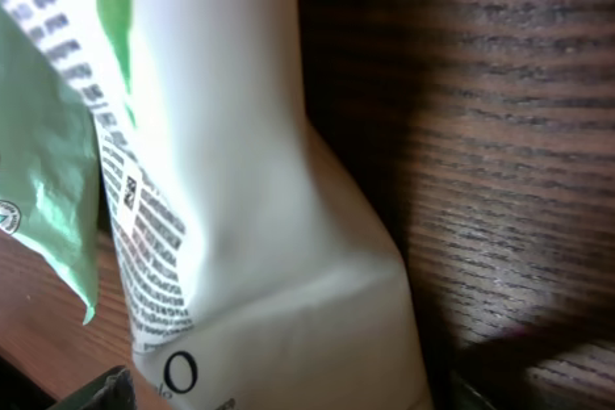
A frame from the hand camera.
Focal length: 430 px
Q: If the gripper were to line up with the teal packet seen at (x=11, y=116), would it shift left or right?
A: Confirmed: left.
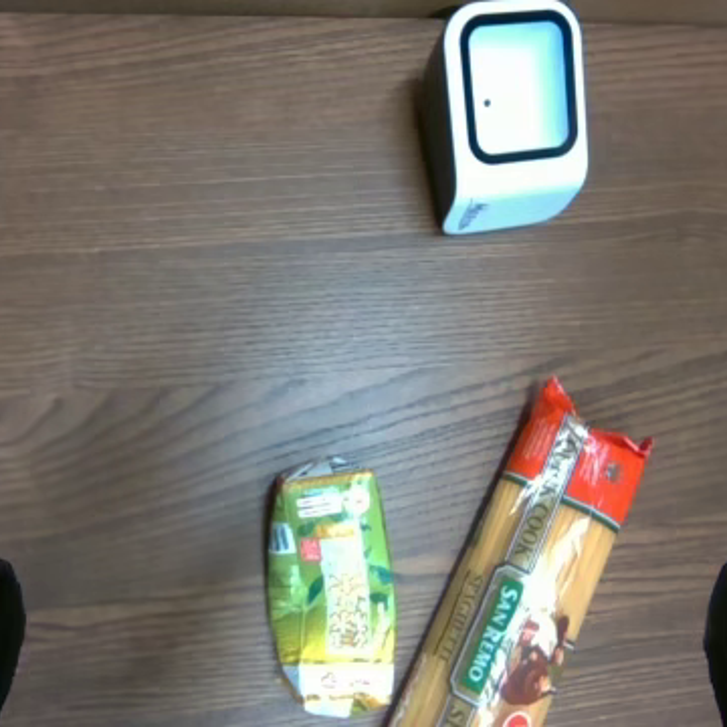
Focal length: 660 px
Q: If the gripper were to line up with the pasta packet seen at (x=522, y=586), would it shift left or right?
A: Confirmed: right.
